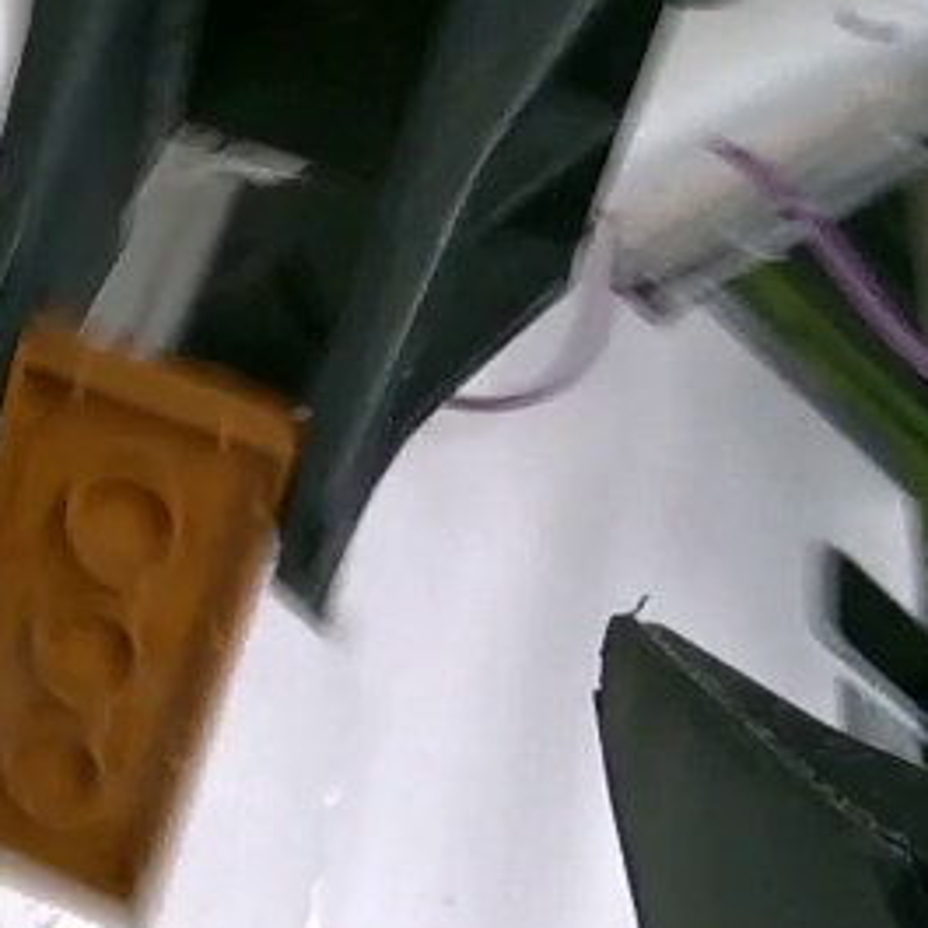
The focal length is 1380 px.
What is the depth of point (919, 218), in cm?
367.1
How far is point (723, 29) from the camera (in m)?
0.466
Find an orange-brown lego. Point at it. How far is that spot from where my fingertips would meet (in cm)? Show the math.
Where the fingertips would meet: at (216, 639), depth ≈ 14.9 cm
Orange-brown lego: at (138, 474), depth ≈ 14.5 cm
Ahead = object depth − fingertip depth = 14.5 − 14.9 = -0.4 cm
Right of the fingertips ≈ -0.8 cm
Down from the fingertips ≈ -1.8 cm
Distance = √(ahead² + right² + down²) = √((-0.4)² + (-0.8)² + (-1.8)²) = 2.0 cm
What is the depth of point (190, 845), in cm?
50.7
